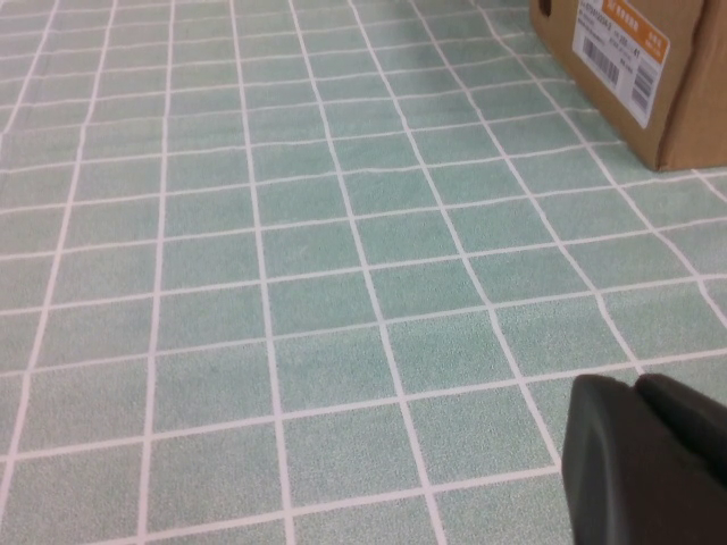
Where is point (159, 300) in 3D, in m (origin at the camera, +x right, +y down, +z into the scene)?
(-0.088, 0.008, 0.304)

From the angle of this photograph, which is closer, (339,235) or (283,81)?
(339,235)

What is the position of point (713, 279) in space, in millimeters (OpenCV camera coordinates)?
(156, -1, 304)

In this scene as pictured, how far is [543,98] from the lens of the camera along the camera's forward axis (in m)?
0.428

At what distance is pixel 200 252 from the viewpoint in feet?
1.072

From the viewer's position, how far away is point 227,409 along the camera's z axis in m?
0.259

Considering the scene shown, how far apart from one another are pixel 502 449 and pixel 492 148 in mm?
201

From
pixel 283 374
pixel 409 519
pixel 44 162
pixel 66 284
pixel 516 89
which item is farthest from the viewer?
pixel 516 89

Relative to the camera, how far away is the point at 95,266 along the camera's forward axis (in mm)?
321

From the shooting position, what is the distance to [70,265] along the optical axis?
1.058ft

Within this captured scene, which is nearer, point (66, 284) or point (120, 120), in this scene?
point (66, 284)

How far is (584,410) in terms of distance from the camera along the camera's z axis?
0.100 meters

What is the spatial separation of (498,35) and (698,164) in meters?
0.194

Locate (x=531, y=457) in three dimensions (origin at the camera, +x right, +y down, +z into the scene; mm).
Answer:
(60, 61, 241)

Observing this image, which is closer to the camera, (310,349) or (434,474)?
(434,474)

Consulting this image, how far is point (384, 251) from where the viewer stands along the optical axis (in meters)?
0.325

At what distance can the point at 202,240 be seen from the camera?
1.096 feet

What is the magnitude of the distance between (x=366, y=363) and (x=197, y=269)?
9.8 cm

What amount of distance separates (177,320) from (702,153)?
27.9 centimetres

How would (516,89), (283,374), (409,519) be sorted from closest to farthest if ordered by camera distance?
(409,519) < (283,374) < (516,89)

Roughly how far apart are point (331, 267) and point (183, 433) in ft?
0.340

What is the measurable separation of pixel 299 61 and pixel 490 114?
0.144 m

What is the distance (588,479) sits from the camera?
0.080 metres
